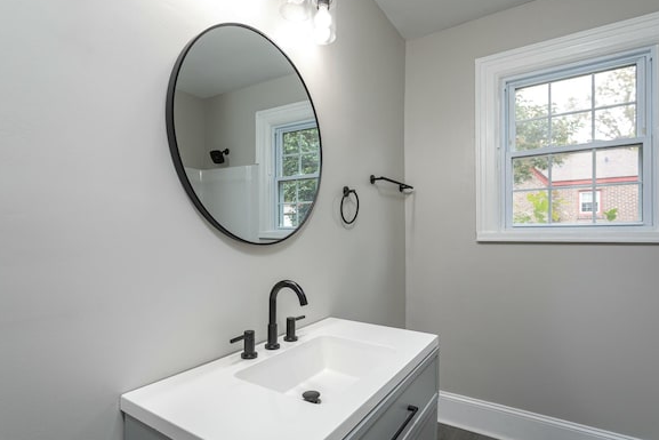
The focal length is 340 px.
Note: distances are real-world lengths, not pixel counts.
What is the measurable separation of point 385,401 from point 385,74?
6.27 ft

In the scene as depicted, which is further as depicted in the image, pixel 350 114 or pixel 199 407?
pixel 350 114

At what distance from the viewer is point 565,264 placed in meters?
1.99

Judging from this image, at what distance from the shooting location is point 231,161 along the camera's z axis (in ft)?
3.77

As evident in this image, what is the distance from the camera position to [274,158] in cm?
132

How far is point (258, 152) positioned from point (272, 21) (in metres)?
0.51

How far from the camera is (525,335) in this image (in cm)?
208

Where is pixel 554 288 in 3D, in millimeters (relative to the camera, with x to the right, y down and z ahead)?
(1311, 401, 2016)

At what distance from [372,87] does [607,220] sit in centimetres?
152

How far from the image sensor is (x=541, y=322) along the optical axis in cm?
204

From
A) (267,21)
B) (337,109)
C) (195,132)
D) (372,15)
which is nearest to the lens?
(195,132)

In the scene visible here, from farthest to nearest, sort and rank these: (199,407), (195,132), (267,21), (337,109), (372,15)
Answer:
(372,15) > (337,109) > (267,21) > (195,132) > (199,407)

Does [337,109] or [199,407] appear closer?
[199,407]

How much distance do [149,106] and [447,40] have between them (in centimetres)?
215

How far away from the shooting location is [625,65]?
1.95 meters

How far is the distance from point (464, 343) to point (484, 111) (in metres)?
1.51

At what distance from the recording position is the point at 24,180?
26.5 inches

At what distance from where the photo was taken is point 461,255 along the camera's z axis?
7.50 ft

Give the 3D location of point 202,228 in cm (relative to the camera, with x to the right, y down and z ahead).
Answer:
(-39, 2, 103)

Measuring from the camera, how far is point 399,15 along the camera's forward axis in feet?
7.25

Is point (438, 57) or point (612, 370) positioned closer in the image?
point (612, 370)

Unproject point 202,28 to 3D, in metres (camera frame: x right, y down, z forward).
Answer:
(-0.39, -0.59, 1.05)

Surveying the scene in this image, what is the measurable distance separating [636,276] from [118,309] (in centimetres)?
235
